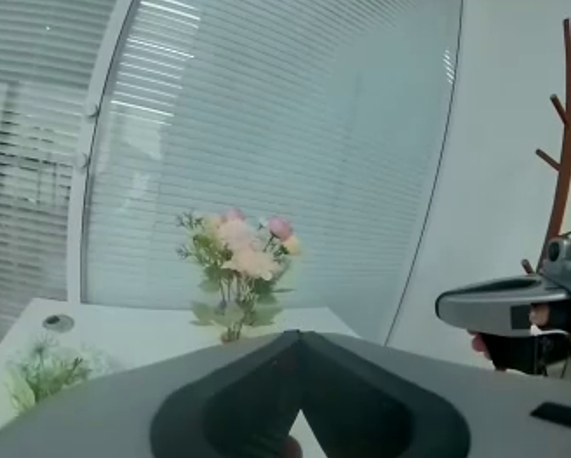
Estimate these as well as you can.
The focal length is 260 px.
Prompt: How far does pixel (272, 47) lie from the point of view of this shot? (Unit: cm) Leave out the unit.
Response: 56.6

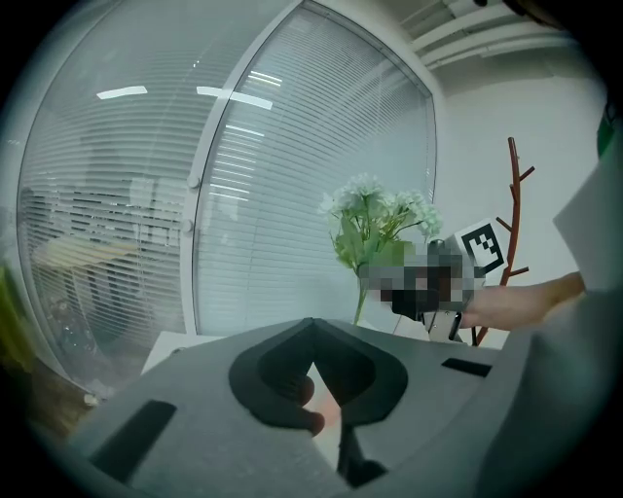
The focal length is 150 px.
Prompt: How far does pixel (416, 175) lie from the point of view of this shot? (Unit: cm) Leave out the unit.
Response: 62.9

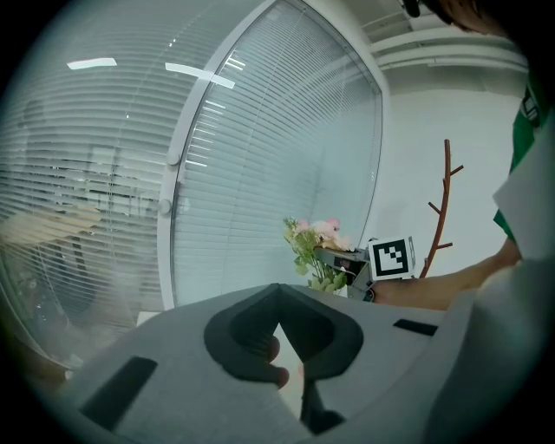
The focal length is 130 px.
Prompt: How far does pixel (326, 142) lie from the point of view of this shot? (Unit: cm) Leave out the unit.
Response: 47.8

